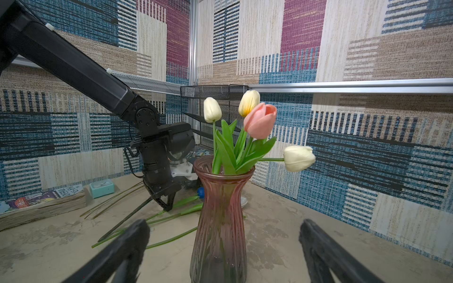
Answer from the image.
Would a student be correct in claiming the camera is closer to the yellow tulip at x=250, y=97 than to the pink tulip at x=260, y=119?
=> no
Does the white tulip at x=299, y=157 lie within pixel columns 0 to width / 2?
=> no
Where, left or right, would the white tulip at x=299, y=157 be in a top-bottom flipped copy of the picture?
=> right
Which is nearer to bumping into the top border of the picture: the white tulip at x=299, y=157 or the yellow tulip at x=250, y=97?
=> the yellow tulip
